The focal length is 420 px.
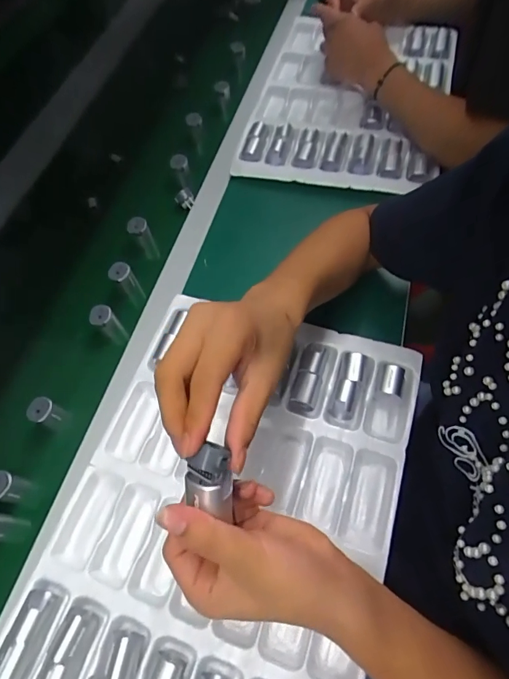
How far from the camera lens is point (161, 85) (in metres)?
0.795

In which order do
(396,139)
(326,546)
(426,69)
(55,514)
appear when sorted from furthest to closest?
1. (426,69)
2. (396,139)
3. (55,514)
4. (326,546)

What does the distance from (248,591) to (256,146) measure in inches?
24.54

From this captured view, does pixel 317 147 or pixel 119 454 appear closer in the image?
pixel 119 454

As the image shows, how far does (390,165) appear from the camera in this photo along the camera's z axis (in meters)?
0.619

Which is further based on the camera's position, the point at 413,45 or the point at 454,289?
the point at 413,45

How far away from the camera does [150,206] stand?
0.666 m

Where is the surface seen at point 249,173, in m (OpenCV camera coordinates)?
(-0.007, -0.262, 0.665)

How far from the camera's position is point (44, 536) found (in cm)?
43.6

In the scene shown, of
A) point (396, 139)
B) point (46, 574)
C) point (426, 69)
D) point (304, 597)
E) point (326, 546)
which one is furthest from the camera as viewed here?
point (426, 69)

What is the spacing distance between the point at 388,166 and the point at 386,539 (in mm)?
501

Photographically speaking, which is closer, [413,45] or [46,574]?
[46,574]

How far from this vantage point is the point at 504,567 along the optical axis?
278 mm

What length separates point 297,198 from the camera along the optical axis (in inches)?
24.97

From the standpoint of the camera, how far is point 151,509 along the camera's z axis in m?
0.442

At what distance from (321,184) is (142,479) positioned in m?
0.480

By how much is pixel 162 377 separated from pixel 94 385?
417 millimetres

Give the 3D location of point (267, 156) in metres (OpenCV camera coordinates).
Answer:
(0.021, -0.287, 0.661)

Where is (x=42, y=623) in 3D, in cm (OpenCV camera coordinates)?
(-19.5, 26.1, 38.7)

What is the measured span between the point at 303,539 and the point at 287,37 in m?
0.904

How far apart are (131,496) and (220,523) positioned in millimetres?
226

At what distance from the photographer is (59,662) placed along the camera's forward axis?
0.359 m

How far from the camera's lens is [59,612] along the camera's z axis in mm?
399
